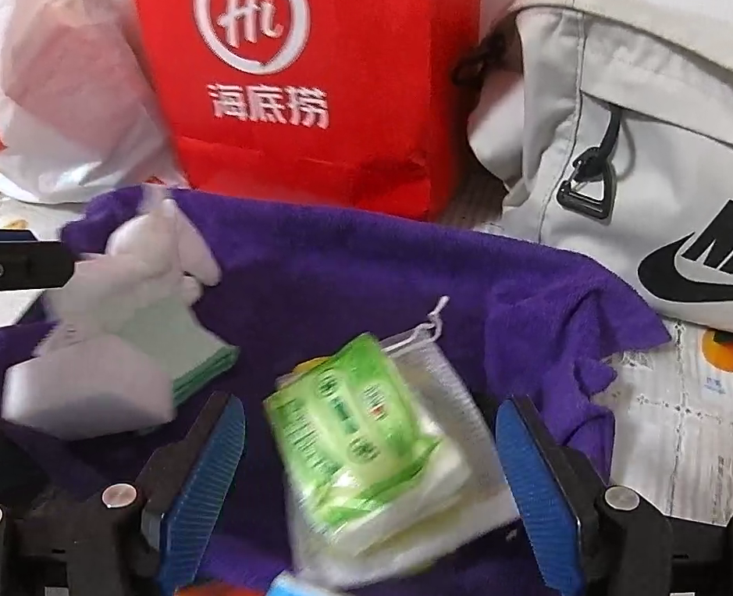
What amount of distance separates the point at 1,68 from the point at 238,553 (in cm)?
36.4

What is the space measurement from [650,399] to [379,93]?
0.237 m

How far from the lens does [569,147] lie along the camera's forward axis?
0.249m

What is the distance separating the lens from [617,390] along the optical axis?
0.792 feet

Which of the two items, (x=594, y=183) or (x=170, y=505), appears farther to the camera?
(x=594, y=183)

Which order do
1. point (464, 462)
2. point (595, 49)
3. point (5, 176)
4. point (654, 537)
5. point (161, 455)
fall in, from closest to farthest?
point (654, 537), point (161, 455), point (464, 462), point (595, 49), point (5, 176)

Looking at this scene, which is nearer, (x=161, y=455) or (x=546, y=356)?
(x=161, y=455)

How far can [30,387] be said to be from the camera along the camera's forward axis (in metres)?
0.191

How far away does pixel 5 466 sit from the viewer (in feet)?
0.596

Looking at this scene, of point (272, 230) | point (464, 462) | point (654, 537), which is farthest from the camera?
point (272, 230)

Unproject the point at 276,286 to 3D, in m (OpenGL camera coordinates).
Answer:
(-0.057, 0.007, -0.305)

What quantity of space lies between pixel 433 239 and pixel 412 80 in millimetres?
95

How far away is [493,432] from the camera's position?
204 millimetres

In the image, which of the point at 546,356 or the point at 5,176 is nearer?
the point at 546,356

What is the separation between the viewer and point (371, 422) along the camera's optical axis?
0.169 m

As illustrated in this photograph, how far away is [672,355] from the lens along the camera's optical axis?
0.834 ft

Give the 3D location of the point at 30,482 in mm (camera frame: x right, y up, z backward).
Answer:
(-180, -101, -198)

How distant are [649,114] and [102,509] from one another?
0.884ft

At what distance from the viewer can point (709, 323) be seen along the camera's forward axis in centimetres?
25.1

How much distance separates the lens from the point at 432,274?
29.2cm

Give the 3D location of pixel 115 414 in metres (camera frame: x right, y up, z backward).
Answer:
(-0.117, -0.055, -0.199)

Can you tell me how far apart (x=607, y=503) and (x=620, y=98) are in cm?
21.7

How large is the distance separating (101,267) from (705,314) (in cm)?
35.2
